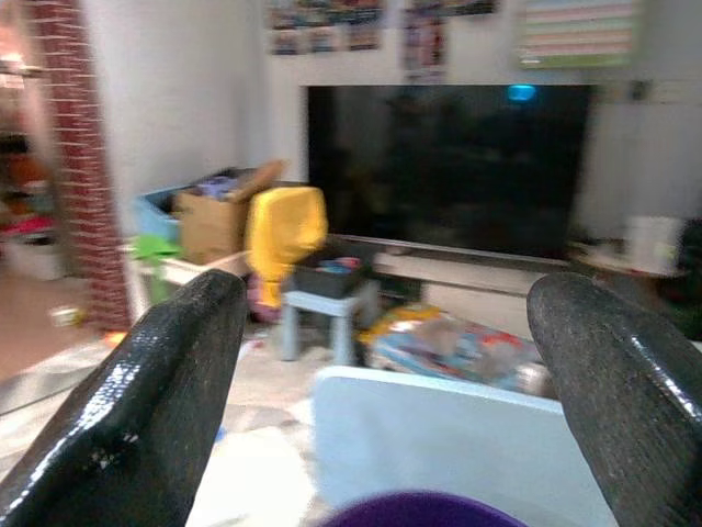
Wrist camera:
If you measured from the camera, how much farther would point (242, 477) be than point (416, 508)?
27.9 inches
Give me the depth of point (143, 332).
2.6 inches
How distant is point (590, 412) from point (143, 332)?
3.0 inches
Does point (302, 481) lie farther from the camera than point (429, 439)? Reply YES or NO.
YES
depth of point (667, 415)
2.4 inches
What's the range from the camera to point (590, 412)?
3.1 inches
